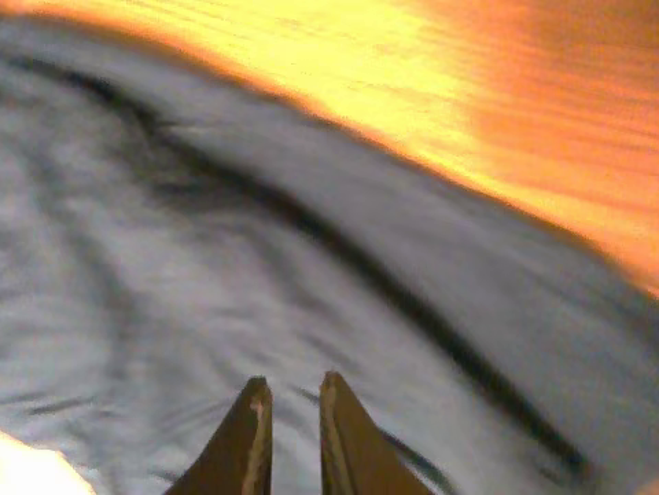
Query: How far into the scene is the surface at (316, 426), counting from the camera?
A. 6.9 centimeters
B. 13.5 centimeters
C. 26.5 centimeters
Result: C
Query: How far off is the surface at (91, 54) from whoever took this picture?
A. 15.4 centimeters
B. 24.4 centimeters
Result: B
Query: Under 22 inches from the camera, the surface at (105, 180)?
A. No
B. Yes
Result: B
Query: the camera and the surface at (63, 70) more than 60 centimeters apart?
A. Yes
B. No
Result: B
